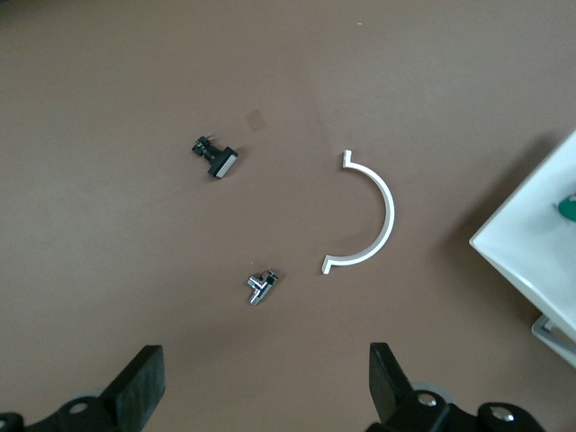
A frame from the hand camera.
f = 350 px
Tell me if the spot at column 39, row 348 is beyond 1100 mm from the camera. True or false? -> False.
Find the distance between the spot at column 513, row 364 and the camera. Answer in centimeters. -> Roughly 58.2 cm.
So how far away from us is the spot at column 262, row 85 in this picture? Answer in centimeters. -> Roughly 53.4 cm.
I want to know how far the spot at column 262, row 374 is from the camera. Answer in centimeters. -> Roughly 58.0 cm.
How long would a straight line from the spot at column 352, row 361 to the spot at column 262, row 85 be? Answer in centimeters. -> Roughly 46.7 cm.
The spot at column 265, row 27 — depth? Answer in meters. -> Roughly 0.525 m.
